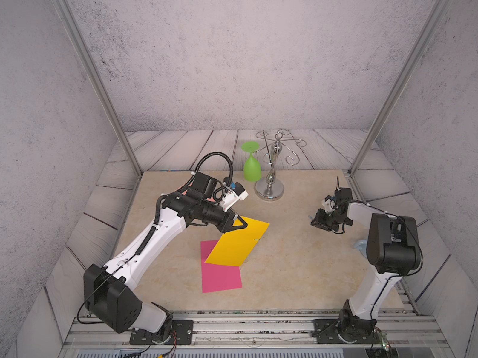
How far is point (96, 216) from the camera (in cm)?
88.1
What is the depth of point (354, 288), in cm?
83.9
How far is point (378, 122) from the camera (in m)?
1.02
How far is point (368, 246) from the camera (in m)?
0.56
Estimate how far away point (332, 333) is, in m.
0.74
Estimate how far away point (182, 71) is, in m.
0.88
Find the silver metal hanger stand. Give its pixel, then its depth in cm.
(282, 138), 92.5 cm
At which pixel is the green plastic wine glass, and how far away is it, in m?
(252, 173), 1.016 m
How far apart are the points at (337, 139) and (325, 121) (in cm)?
14.1
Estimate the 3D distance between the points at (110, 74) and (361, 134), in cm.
113.5
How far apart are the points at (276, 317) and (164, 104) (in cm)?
95.2
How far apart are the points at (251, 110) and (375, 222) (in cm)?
68.8
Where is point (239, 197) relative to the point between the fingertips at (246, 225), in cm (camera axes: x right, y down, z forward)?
-2.5, -9.1, -5.1
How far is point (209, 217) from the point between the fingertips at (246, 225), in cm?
14.5
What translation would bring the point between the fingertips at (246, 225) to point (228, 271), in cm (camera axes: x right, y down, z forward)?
-6.1, 20.8, 17.1
